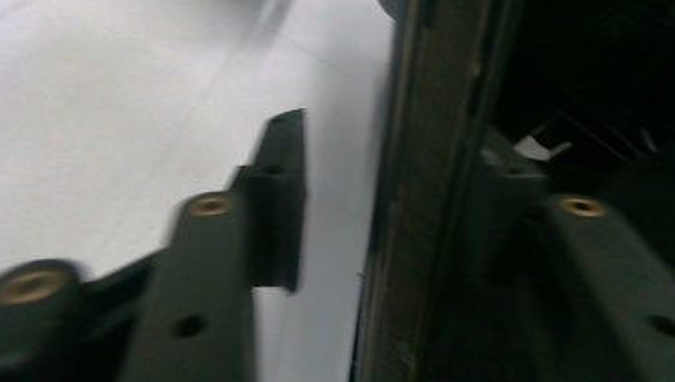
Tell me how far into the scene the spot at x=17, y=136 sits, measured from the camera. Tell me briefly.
Estimated at 16.0 centimetres.
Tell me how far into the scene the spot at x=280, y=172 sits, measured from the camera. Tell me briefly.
Estimated at 8.8 centimetres.
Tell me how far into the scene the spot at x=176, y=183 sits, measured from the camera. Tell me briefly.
Estimated at 18.1 centimetres.
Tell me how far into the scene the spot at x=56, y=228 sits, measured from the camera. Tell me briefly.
Estimated at 14.9 centimetres.
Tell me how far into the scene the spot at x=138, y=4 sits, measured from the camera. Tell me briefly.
Estimated at 23.2 centimetres.
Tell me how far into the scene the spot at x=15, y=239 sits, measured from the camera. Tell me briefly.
Estimated at 14.1 centimetres.
